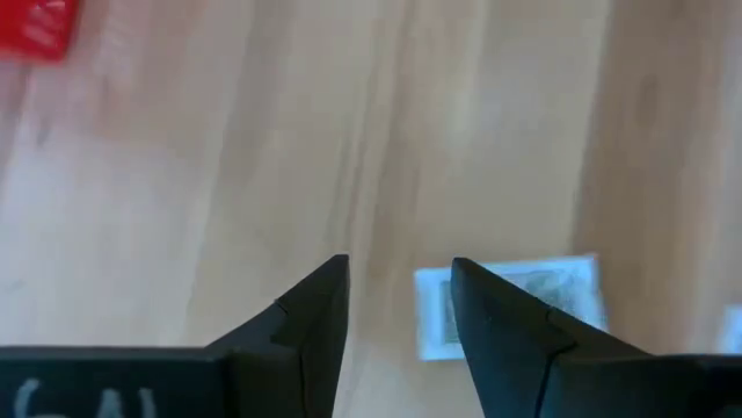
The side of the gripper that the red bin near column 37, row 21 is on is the left.
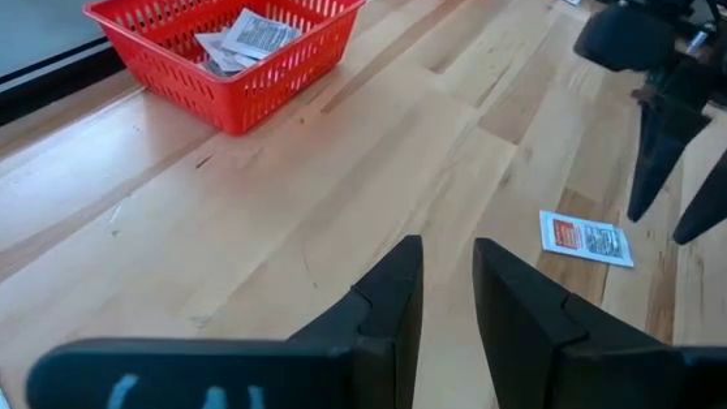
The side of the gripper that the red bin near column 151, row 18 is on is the left.
